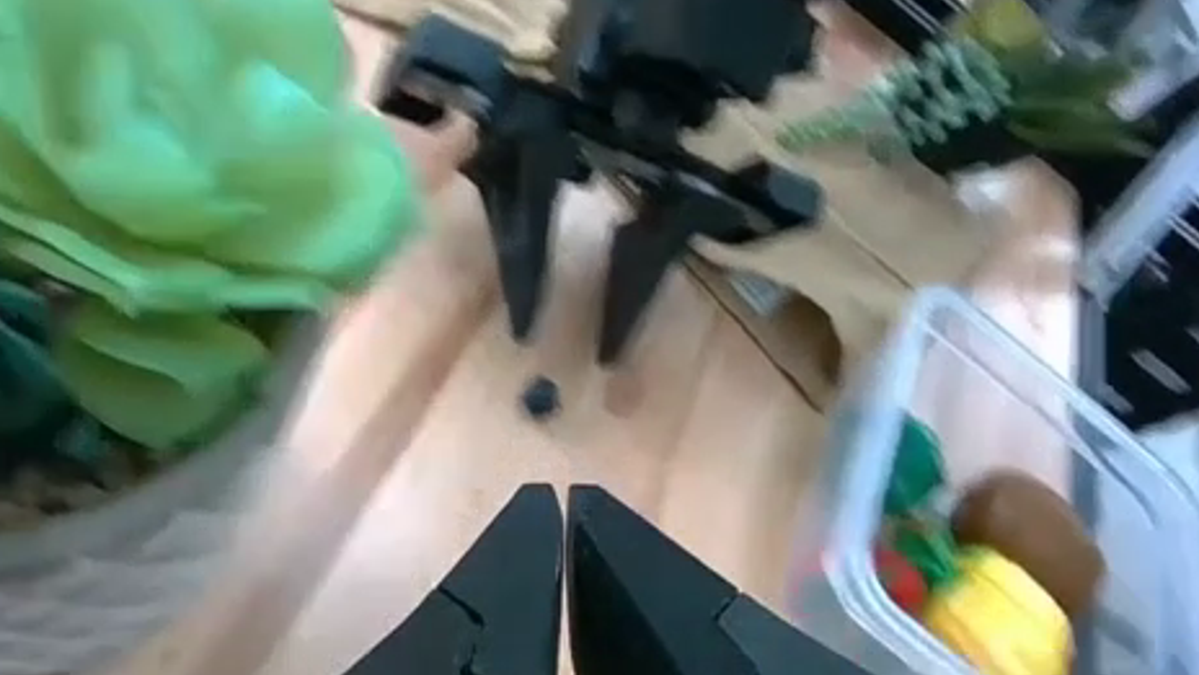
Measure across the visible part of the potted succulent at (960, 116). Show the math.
True span ~ 8.3 cm
Opposite edges: (953, 27), (965, 166)
Apparent span = sqrt((965 - 953)**2 + (166 - 27)**2) = 140 px
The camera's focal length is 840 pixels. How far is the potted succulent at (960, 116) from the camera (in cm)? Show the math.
Distance = focal length * true span / apparent span = 840 * 8.3 / 140 = 49.8 cm
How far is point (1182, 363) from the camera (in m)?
0.667
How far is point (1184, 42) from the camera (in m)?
0.545
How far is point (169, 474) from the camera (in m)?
0.138
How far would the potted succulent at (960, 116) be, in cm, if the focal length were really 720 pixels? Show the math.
Distance = focal length * true span / apparent span = 720 * 8.3 / 140 = 42.7 cm
